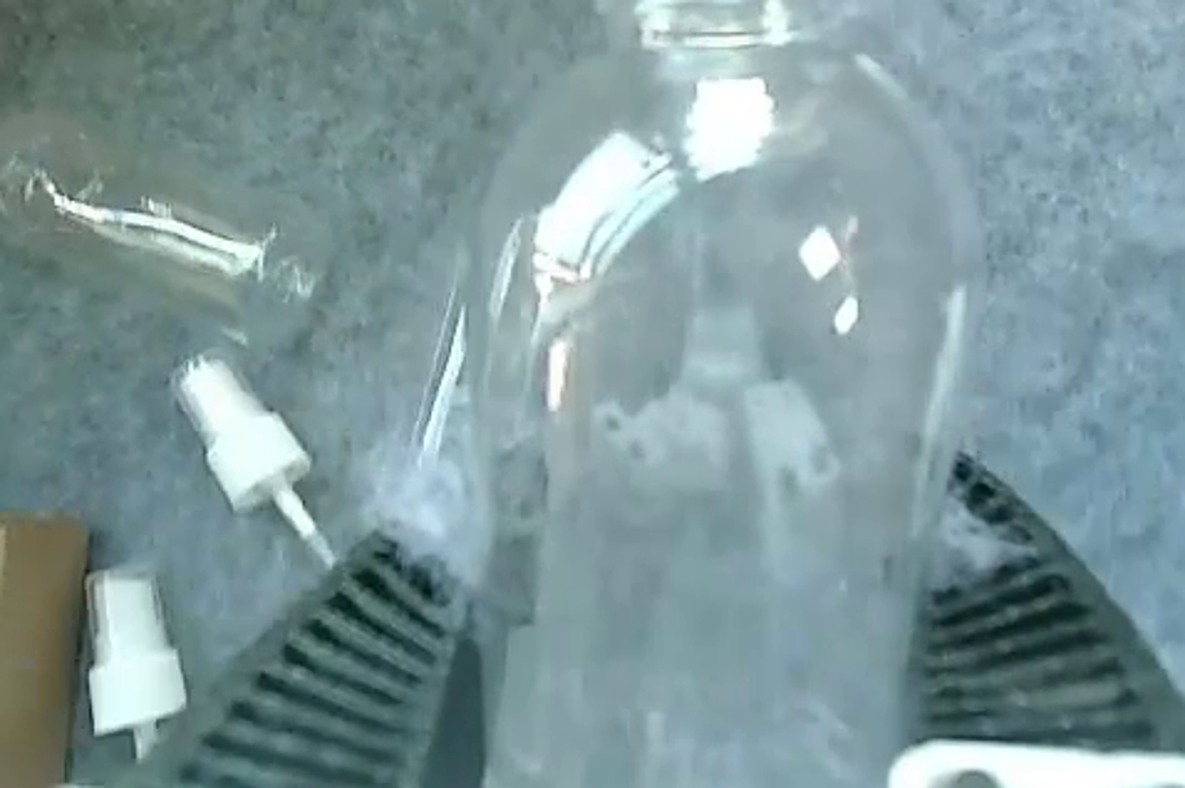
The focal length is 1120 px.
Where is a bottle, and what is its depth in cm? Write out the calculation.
Pixel: (110, 211)
Edges: (97, 277), (151, 154)
Apparent span = √((151 − 97)² + (277 − 154)²) = 134 px
Physical span ≈ 4.0 cm
Distance from the camera = focal length × physical span ÷ apparent span = 1120 × 4.0 ÷ 134 = 33.4 cm
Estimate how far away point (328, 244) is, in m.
0.325
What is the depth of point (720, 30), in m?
0.308
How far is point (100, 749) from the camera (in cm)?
30.5
